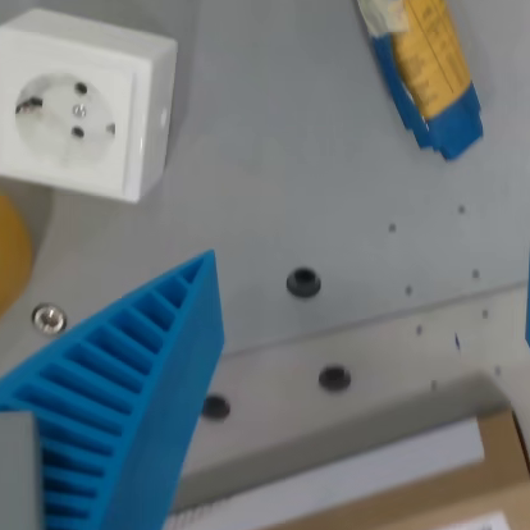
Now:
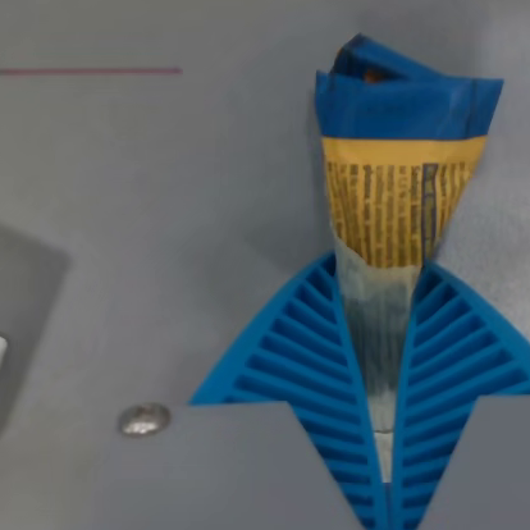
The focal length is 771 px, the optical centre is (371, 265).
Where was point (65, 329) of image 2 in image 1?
[209, 27]
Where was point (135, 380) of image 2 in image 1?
[257, 54]
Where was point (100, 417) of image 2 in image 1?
[243, 87]
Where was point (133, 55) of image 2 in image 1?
out of view
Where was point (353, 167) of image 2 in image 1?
out of view
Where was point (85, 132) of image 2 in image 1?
out of view
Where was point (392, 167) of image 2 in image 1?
out of view
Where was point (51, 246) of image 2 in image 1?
out of view
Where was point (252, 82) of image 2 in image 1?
out of view
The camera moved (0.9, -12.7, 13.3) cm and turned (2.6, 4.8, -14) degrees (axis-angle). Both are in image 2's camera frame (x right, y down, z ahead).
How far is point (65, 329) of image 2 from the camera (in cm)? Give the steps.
Match in image 1: (209, 27)
Lens distortion: small
Without the rotation = (209, 27) rotated by (-2.6, -4.8, 14) degrees = (203, 21)
Parallax in y = 21 - 329 = -308 px
Pixels from centre = 21 - 265 = -244 px
Depth = (focal length * move down - pixels from centre * move ahead) / parallax = (771 * (-12.7) - (-244) * 13.3) / (-308) = (-9791.7 - (-3245.2)) / (-308) = -6546.5 / (-308) = 21.3 cm
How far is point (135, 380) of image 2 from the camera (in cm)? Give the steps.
Match in image 1: (257, 54)
Lens distortion: small
Without the rotation = (257, 54) rotated by (-2.6, -4.8, 14) degrees = (243, 59)
Parallax in y = 59 - 380 = -321 px
Pixels from centre = 59 - 265 = -206 px
Depth = (focal length * move down - pixels from centre * move ahead) / parallax = (771 * (-12.7) - (-206) * 13.3) / (-321) = (-9791.7 - (-2739.8)) / (-321) = -7051.9 / (-321) = 22.0 cm
